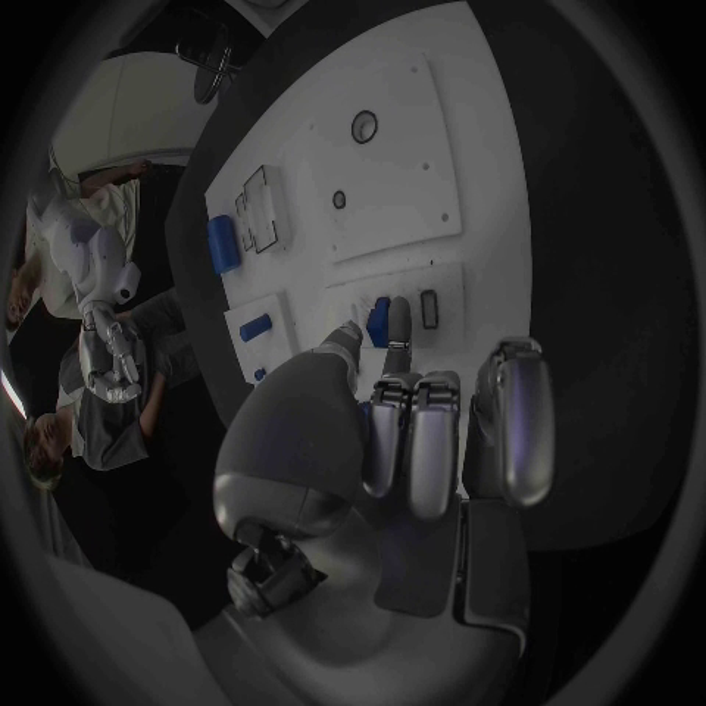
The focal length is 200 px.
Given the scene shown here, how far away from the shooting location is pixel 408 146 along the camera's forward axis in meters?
0.11

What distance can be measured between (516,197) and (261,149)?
246mm

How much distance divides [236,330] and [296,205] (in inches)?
7.23

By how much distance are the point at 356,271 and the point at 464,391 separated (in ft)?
0.41

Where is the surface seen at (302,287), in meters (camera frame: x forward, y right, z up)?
(0.201, -0.055, 0.055)

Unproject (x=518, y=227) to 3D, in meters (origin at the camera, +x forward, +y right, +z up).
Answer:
(0.097, 0.110, 0.068)

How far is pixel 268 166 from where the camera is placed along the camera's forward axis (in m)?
0.15

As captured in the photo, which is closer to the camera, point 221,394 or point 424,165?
point 424,165

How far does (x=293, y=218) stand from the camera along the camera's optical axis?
0.581 ft

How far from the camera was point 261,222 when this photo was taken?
0.18 metres

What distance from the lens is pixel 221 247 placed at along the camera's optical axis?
0.678 feet

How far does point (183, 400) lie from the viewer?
2.566 ft

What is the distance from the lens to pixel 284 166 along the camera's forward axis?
161 millimetres

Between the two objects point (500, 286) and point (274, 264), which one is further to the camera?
point (274, 264)

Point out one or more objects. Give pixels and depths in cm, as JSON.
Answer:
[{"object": "board", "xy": [443, 178], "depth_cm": 10.4}]

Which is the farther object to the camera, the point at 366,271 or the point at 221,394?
the point at 221,394

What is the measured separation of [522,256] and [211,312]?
478 mm

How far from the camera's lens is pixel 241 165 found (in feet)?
0.60
